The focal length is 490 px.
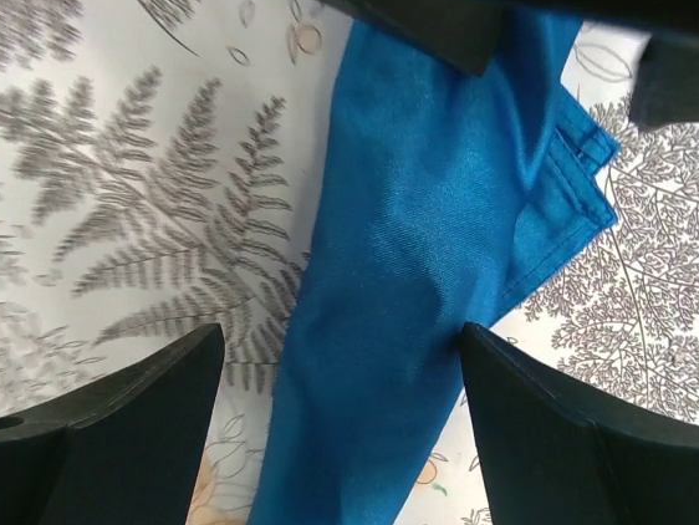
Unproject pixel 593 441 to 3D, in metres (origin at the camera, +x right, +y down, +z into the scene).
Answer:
(0.035, 0.026, 0.070)

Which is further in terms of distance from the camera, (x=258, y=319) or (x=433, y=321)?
(x=258, y=319)

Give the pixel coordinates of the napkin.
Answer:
(419, 218)

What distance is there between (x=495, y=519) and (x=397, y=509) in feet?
0.161

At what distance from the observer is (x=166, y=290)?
16.1cm

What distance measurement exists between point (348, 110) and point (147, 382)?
0.296 ft

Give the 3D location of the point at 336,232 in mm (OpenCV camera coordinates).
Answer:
(-4, -9, 141)

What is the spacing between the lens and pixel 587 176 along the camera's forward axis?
0.156m

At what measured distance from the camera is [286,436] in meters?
0.150

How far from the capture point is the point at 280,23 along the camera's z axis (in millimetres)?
145

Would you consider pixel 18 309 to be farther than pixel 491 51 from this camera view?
Yes

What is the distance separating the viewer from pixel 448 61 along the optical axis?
12.0cm

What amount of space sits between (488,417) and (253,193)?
0.096m

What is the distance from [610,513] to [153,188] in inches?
5.63

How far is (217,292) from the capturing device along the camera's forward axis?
0.533 ft

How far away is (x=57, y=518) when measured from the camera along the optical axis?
0.211ft

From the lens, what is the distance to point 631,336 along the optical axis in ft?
0.584
